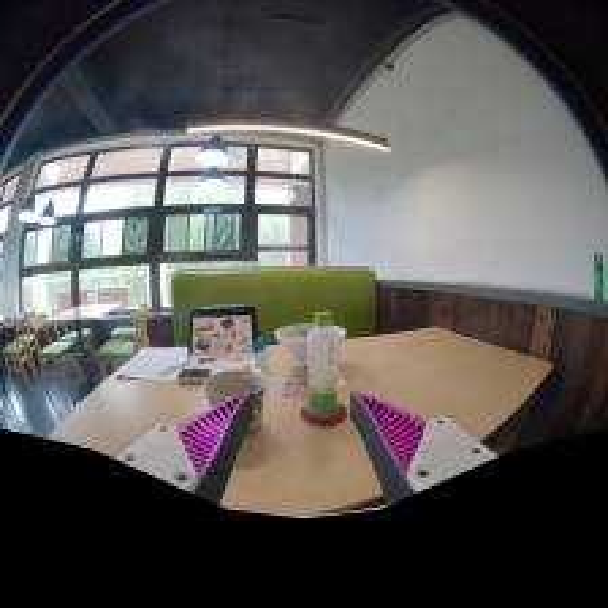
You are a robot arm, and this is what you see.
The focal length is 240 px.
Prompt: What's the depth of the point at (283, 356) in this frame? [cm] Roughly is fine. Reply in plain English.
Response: The point at (283, 356) sits about 64 centimetres away.

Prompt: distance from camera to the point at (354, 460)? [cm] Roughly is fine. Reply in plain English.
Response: 24 centimetres from the camera.

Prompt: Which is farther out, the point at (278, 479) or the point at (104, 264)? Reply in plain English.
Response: It would be the point at (104, 264).

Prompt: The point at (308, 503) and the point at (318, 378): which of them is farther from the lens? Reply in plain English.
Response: The point at (318, 378), I'd say.

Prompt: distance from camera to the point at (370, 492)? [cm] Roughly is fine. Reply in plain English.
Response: Depth: 18 centimetres.

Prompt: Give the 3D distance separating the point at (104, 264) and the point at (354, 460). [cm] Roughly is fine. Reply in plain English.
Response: I get 377 centimetres.

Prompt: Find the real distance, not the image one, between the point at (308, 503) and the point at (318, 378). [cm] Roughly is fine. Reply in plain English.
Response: My estimate is 17 centimetres.

